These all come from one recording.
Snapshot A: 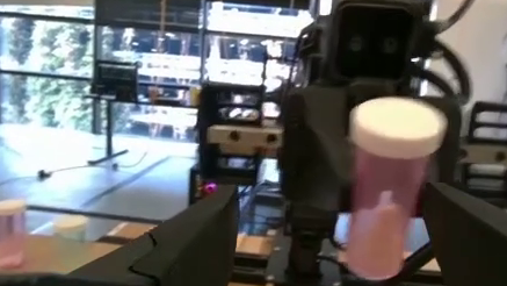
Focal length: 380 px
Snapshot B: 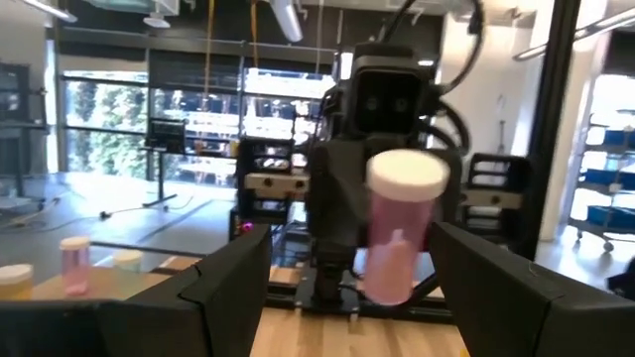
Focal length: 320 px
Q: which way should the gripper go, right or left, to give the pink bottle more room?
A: Right.
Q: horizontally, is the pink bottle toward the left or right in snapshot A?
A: Left.
